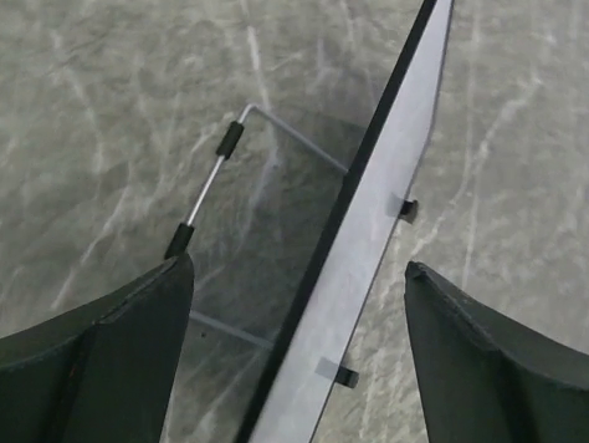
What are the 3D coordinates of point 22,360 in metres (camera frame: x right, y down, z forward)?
(-0.040, 0.021, 0.074)

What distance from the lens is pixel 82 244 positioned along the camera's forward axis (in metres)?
0.292

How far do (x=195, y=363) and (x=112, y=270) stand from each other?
0.281 feet

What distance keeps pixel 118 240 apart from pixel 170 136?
74 mm

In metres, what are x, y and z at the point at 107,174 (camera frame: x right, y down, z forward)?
(-0.113, -0.028, 0.299)

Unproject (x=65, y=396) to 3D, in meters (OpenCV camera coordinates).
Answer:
(-0.036, 0.028, 0.079)

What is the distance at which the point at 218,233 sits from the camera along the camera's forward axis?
340mm

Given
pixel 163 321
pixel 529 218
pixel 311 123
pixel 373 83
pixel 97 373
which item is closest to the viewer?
pixel 97 373

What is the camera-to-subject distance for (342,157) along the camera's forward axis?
1.316 ft

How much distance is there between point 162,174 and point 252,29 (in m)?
0.127

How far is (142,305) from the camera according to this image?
0.360 feet

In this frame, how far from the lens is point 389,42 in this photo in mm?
428

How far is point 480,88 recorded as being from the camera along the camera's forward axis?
50.5cm

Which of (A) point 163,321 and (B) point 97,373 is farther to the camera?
(A) point 163,321

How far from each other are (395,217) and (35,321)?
0.268 meters

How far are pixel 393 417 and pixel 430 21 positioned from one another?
13.68 inches

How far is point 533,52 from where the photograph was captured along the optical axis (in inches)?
22.13

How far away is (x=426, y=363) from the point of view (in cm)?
11.9

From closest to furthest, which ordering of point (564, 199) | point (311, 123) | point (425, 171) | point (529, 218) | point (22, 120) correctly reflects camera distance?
point (22, 120) < point (311, 123) < point (425, 171) < point (529, 218) < point (564, 199)

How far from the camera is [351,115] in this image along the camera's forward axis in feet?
1.330

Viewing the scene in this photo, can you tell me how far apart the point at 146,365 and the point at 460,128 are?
444mm

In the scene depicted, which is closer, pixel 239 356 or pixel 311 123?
pixel 239 356

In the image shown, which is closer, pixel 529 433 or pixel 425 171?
pixel 529 433
